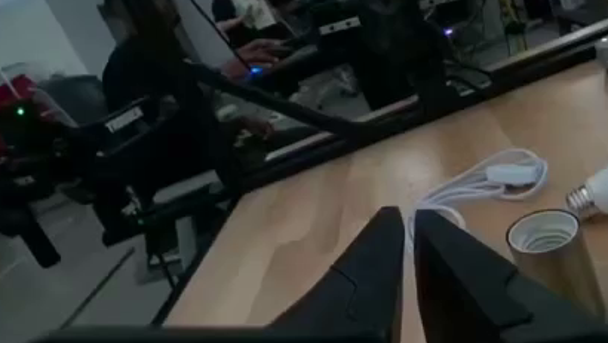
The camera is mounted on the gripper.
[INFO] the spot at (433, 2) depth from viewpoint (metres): 0.572
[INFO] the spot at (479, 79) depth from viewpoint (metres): 0.718
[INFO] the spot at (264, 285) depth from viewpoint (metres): 0.516
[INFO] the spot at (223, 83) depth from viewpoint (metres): 0.779
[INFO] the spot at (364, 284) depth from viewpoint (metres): 0.070
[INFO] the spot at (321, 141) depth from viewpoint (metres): 0.828
